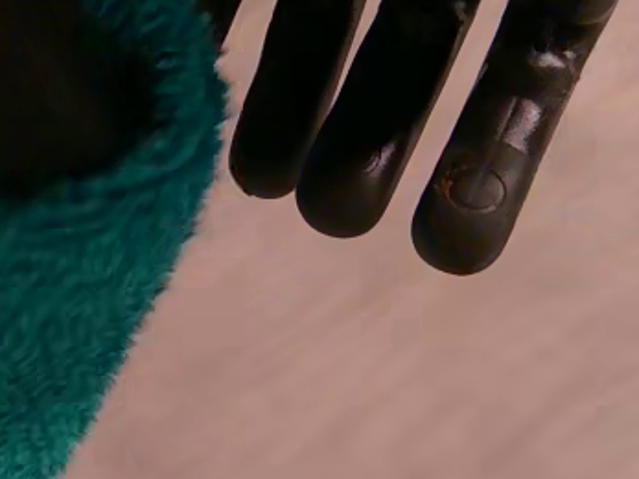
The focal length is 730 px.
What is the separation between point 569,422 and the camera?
1.788 feet

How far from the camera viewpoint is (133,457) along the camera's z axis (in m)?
0.57

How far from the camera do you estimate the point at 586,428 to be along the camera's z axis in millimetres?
544

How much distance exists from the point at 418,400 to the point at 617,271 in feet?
0.56

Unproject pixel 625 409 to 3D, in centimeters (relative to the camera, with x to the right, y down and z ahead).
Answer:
(21.7, 12.2, 54.2)

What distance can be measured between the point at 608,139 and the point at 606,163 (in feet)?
0.06

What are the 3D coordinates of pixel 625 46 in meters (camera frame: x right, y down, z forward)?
(0.219, -0.139, 0.551)

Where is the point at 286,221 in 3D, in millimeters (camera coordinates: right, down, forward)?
(-27, -13, 566)

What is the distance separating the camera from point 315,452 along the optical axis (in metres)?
0.56

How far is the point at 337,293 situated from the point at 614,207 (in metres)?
0.21

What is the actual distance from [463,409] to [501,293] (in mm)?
91

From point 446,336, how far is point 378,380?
0.06 m

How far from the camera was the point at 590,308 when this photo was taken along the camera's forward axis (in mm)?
547

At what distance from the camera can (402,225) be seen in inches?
22.01

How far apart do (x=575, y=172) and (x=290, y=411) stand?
0.906ft

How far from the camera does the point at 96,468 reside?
569 mm

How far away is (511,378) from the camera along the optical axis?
549 millimetres

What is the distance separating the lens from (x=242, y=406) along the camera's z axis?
0.56 metres
